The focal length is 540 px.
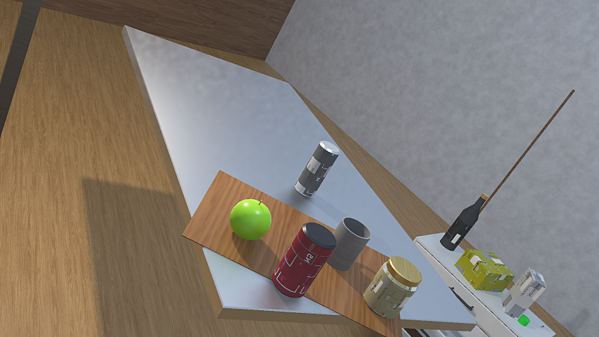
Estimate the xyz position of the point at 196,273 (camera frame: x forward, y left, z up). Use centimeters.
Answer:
(218.8, 41.5, -42.6)

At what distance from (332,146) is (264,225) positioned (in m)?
0.350

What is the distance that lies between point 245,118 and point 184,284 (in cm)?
87.7

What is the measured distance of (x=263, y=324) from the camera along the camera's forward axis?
83.83 inches

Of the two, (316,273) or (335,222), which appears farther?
(335,222)

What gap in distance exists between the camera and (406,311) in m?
1.080

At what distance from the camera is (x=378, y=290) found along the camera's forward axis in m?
1.001

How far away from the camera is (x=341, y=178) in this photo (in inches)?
58.78

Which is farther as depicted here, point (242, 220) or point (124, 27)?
point (124, 27)

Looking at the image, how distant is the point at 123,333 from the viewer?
5.785 feet

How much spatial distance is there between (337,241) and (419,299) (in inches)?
9.35

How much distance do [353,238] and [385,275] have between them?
98 millimetres

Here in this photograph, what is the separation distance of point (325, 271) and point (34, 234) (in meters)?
1.334

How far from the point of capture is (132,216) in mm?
2295

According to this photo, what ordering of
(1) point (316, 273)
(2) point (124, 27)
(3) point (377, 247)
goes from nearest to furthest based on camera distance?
(1) point (316, 273)
(3) point (377, 247)
(2) point (124, 27)

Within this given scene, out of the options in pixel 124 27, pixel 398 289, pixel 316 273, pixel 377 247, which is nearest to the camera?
pixel 316 273

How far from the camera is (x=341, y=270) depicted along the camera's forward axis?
1083 mm

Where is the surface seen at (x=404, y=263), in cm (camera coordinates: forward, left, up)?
(101.9, -19.8, -17.9)

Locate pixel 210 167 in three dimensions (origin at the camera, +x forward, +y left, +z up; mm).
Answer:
(1182, 193, 2)

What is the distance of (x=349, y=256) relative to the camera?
106.7 cm

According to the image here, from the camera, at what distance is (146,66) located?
1.482m

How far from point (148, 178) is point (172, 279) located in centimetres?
67.1

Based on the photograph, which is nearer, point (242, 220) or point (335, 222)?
point (242, 220)
